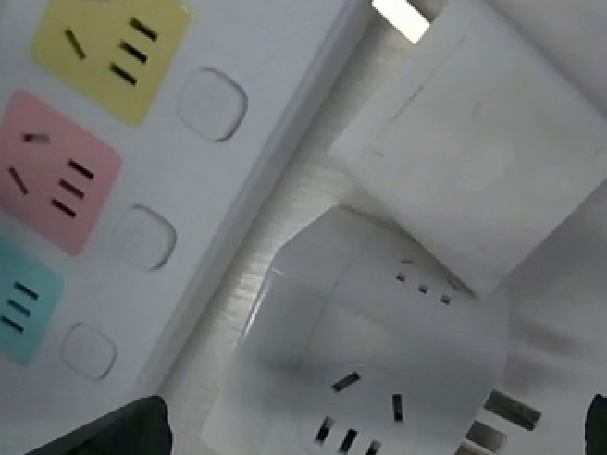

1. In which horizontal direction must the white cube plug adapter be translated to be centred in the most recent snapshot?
left
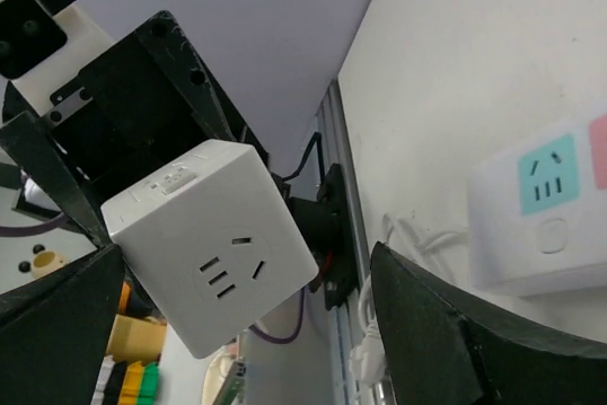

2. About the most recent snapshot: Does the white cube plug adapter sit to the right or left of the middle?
left
